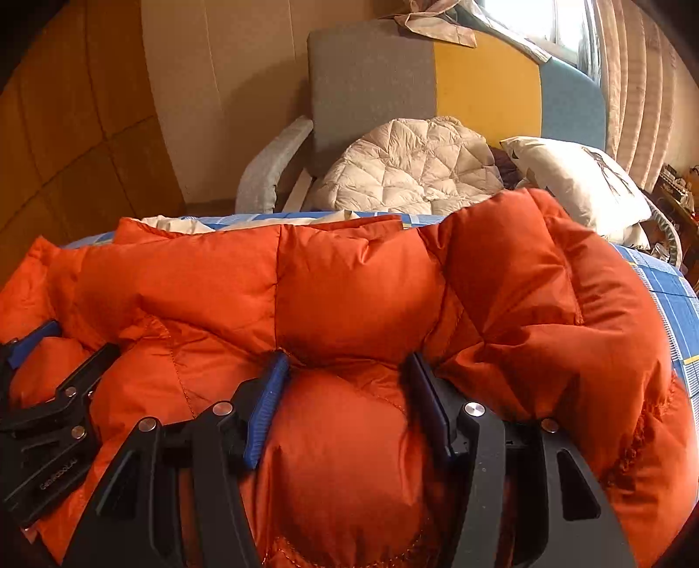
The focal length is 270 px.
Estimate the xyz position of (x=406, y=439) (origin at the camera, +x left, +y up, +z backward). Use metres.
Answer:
(-0.018, -0.047, -0.075)

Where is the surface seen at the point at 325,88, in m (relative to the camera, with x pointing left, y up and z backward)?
(0.074, 0.604, -0.635)

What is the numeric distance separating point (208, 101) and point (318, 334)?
1.387 meters

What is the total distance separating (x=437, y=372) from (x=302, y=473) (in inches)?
2.55

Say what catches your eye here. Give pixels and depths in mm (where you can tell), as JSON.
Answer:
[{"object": "jacket", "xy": [349, 284], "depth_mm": 107}, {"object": "bed sheet", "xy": [681, 306]}]

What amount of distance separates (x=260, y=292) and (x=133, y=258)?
2.70 inches

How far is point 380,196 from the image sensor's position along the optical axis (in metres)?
0.484

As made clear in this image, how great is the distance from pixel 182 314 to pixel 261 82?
1231 millimetres

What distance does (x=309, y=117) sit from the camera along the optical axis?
726 millimetres

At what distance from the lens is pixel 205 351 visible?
0.329 ft

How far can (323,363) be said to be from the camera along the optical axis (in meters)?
0.110

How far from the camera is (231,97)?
0.904 m

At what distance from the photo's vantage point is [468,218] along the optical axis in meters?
0.114

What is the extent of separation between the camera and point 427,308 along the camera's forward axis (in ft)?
0.370

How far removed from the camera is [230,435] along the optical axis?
0.064m

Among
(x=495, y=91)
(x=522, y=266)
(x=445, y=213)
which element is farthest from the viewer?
(x=495, y=91)

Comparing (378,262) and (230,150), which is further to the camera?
(230,150)

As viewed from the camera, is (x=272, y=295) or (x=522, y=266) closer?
(x=522, y=266)
